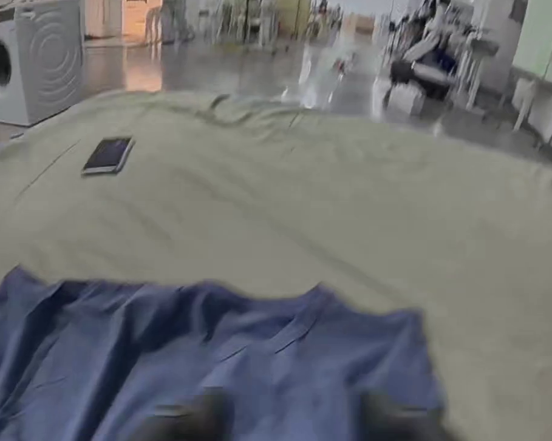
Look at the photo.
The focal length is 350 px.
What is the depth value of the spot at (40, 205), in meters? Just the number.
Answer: 0.457
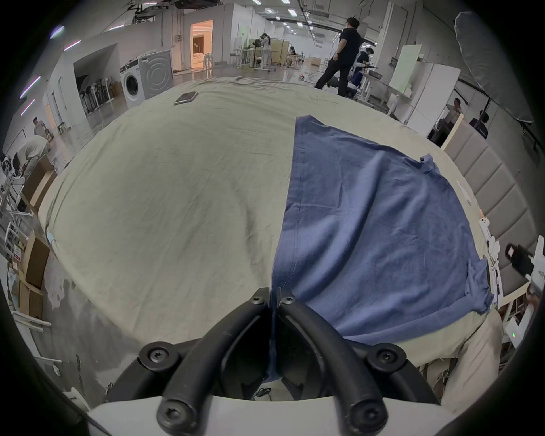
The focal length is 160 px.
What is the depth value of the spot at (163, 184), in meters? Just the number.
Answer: 0.212
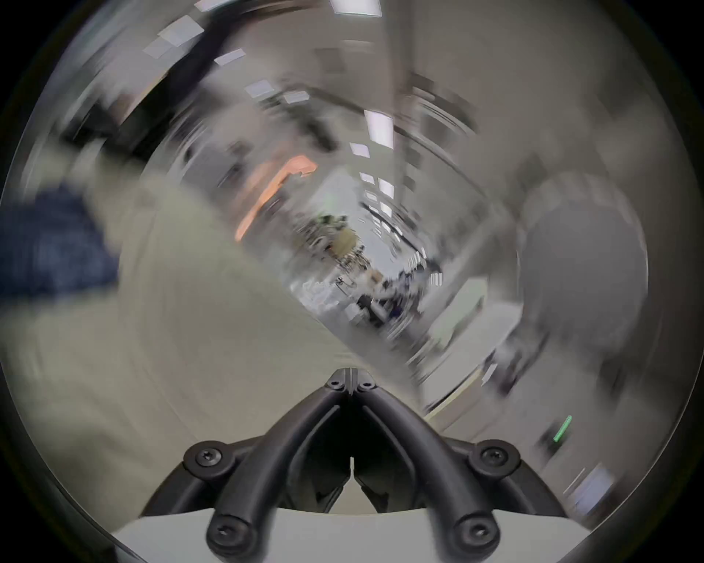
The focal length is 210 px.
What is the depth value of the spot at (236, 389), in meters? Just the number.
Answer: 0.346
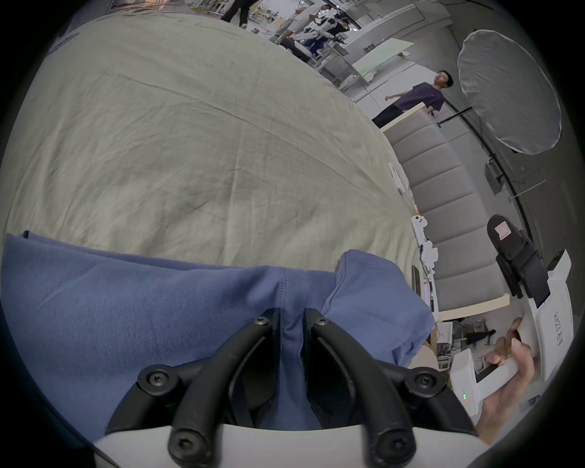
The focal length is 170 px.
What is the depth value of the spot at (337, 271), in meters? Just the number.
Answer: 0.188
